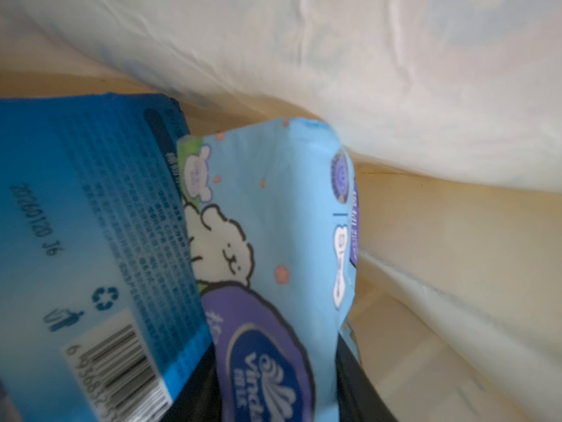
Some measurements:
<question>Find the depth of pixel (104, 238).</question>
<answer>Roughly 8.1cm.</answer>
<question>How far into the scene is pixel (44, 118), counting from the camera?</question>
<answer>Roughly 7.5cm.</answer>
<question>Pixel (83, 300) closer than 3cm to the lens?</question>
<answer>Nope.</answer>
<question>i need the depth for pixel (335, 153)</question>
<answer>Roughly 6.6cm.</answer>
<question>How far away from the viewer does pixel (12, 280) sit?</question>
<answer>Roughly 6.9cm.</answer>
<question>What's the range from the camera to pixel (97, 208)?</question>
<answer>Roughly 8.0cm.</answer>
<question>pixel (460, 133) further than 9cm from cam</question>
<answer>Nope.</answer>
